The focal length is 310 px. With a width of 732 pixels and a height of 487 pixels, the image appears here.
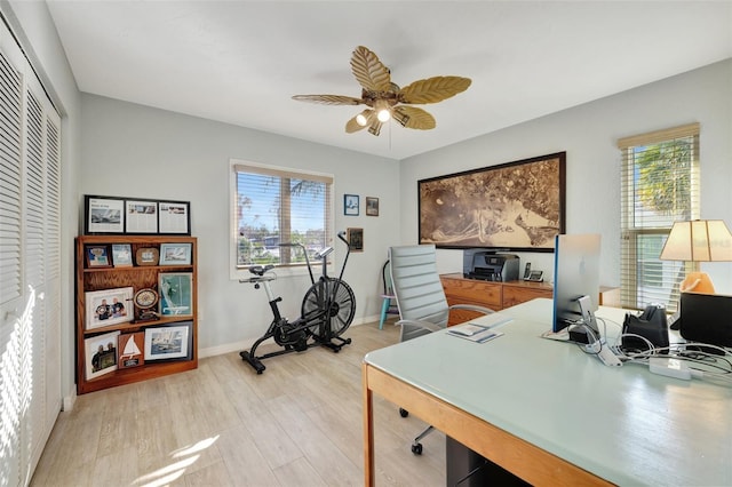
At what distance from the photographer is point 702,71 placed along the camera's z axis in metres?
2.24

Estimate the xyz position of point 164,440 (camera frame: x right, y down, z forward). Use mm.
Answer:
(-1214, 1186, 1837)

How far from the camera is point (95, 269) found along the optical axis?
2.41 metres

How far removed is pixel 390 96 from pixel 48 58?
6.35ft

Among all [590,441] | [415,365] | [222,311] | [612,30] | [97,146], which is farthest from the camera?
[222,311]

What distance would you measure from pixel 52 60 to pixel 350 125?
1817mm

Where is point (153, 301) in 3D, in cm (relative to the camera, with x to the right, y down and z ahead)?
(-192, 52, 277)

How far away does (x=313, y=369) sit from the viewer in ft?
9.25

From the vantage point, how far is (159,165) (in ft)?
9.47

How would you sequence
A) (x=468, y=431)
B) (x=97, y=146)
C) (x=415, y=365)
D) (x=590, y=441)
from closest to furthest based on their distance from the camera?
1. (x=590, y=441)
2. (x=468, y=431)
3. (x=415, y=365)
4. (x=97, y=146)

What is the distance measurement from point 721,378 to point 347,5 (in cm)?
217

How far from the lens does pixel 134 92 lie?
256 cm

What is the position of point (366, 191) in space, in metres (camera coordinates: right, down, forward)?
(0.01, -0.75, 4.39)

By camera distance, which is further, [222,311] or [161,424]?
[222,311]

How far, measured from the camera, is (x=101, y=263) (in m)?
2.51

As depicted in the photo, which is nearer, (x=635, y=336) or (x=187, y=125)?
(x=635, y=336)

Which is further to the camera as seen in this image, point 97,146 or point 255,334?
point 255,334

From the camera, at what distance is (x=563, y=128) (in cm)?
303

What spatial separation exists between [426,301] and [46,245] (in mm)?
2365

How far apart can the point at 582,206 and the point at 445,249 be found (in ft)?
5.47

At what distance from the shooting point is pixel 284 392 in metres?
2.41

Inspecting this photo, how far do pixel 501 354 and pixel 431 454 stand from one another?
952 millimetres

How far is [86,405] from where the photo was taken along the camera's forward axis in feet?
7.23
